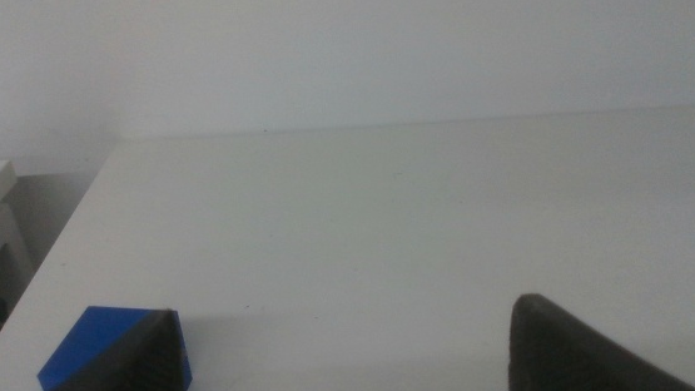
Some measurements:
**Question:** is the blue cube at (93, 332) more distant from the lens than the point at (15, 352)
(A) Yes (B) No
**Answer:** (B)

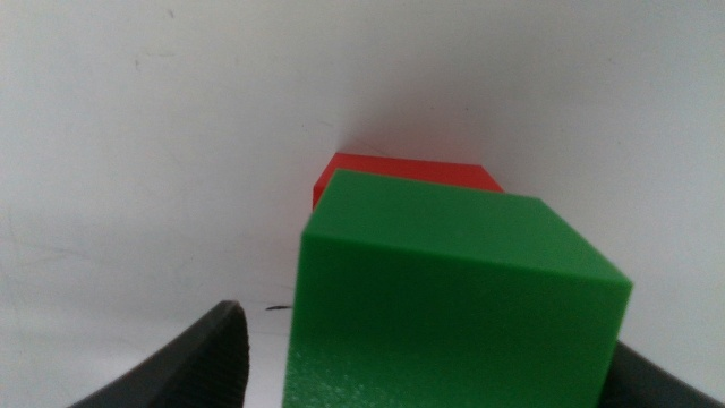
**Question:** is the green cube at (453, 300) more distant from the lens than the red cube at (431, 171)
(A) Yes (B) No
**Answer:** (B)

